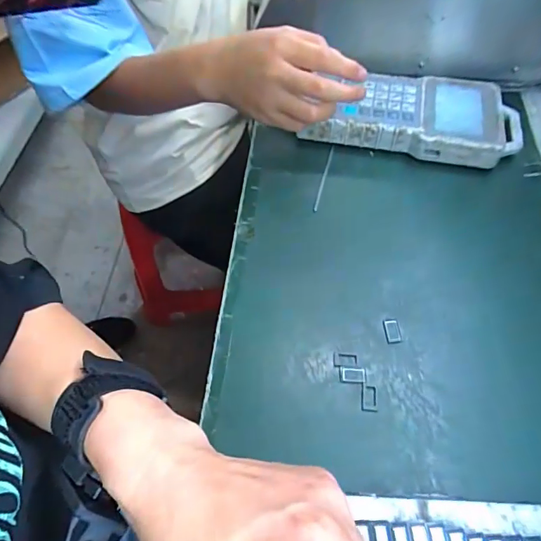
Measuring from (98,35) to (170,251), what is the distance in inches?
30.81

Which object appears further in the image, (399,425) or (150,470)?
(399,425)

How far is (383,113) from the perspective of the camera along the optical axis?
1.439 ft

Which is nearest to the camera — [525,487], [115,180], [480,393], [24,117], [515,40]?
[525,487]

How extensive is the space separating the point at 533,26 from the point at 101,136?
571 millimetres

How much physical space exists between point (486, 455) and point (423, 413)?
47 millimetres

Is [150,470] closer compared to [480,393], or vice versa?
[150,470]

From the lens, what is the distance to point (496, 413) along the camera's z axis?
0.308m

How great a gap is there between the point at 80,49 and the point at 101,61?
23mm

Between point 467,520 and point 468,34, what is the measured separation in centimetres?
46.5

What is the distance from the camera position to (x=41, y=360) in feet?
0.863

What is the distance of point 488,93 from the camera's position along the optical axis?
44.7 centimetres

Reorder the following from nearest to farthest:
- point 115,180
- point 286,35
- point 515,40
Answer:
point 286,35, point 515,40, point 115,180

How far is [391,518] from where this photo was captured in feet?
0.860

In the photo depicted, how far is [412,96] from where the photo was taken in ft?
1.483

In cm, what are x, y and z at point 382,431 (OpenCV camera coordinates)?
(8.1, 11.6, 30.5)

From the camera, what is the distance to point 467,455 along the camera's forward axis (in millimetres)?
292

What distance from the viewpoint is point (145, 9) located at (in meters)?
0.519

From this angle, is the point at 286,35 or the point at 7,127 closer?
the point at 286,35

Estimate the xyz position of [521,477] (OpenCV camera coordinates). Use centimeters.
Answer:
(16.5, 13.6, 27.8)

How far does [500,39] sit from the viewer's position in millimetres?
462

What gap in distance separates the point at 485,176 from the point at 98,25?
0.445 meters

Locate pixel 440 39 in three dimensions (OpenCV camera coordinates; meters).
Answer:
(0.187, -0.254, 0.466)
